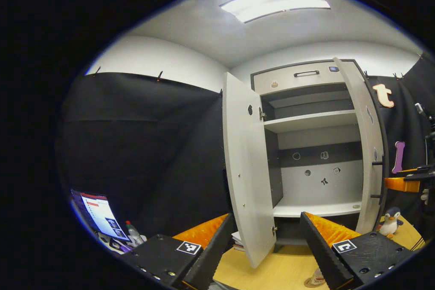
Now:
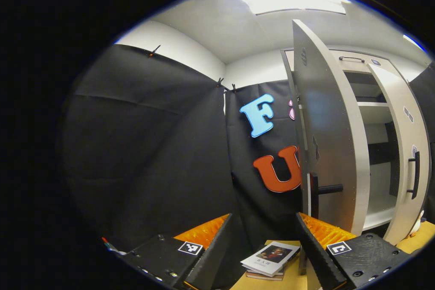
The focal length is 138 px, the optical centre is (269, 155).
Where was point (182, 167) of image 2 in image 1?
[196, 163]
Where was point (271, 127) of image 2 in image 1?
hidden
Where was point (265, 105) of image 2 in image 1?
hidden
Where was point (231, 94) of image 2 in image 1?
hidden
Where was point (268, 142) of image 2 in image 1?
hidden
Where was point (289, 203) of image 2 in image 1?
hidden
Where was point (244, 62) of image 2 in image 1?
[246, 66]
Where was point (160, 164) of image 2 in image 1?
[180, 162]
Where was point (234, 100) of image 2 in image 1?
hidden
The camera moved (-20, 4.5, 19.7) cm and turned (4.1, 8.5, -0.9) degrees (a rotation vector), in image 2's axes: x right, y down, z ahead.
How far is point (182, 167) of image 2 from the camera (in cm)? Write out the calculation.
Match in image 1: (196, 163)
Lens distortion: too large to triangulate
Depth ≈ 56.1 cm
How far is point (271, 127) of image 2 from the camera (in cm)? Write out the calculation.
Match in image 1: hidden, so can't triangulate
Depth ≈ 91.3 cm
